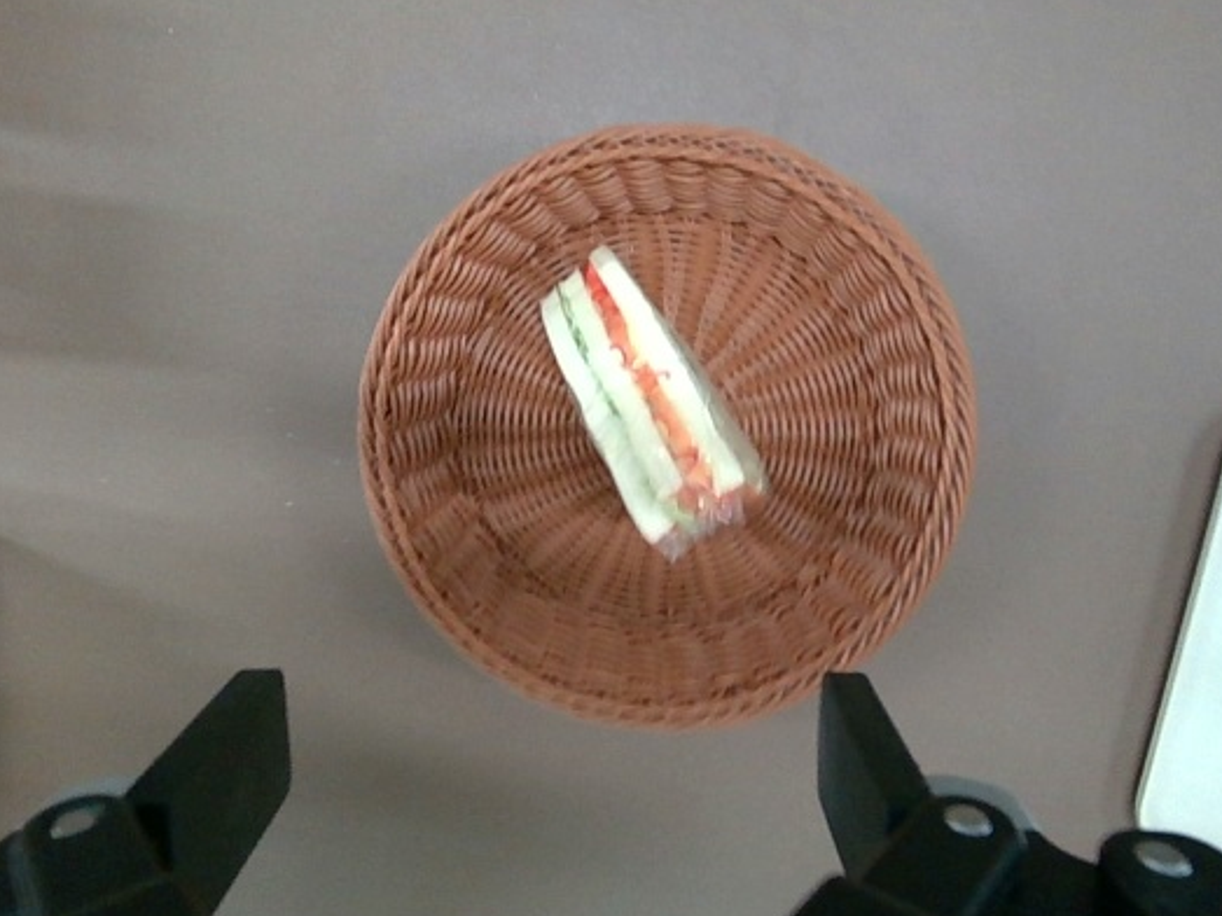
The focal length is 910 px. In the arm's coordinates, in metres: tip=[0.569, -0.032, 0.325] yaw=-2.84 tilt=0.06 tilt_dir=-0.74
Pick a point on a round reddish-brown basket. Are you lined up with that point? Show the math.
Round reddish-brown basket: at (816, 314)
Where the gripper would land: (612, 465)
Offset right in the picture ≈ 0.100 m
Offset up in the picture ≈ 0.059 m
Picture right, in the arm's axes = (cos(yaw), sin(yaw)) = (cos(-2.84), sin(-2.84)) = (-0.955, -0.297)
Picture up, in the arm's axes = (-sin(yaw), cos(yaw)) = (0.297, -0.955)
Move = offset right × picture right + offset up × picture up = 0.100 × (-0.955, -0.297) + 0.059 × (0.297, -0.955) = (-0.078, -0.086) m
Goal = tip + move = (0.569, -0.032) + (-0.078, -0.086) = (0.491, -0.118) m
Length of the move = √((-0.078)² + (-0.086)²) = 0.116 m
Lined up (within 0.02 m)? 0.116 ≥ 0.02, so no
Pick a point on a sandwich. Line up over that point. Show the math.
Sandwich: at (685, 470)
Where the gripper would land: (612, 465)
Offset right in the picture ≈ 0.029 m
Offset up in the picture ≈ -0.001 m
Picture right, in the arm's axes = (cos(yaw), sin(yaw)) = (cos(-2.84), sin(-2.84)) = (-0.955, -0.297)
Picture up, in the arm's axes = (-sin(yaw), cos(yaw)) = (0.297, -0.955)
Move = offset right × picture right + offset up × picture up = 0.029 × (-0.955, -0.297) + (-0.001) × (0.297, -0.955) = (-0.028, -0.008) m
Goal = tip + move = (0.569, -0.032) + (-0.028, -0.008) = (0.541, -0.040) m
Length of the move = √((-0.028)² + (-0.008)²) = 0.029 m
Lined up before the move (within 0.02 m)? 0.029 ≥ 0.02, so no
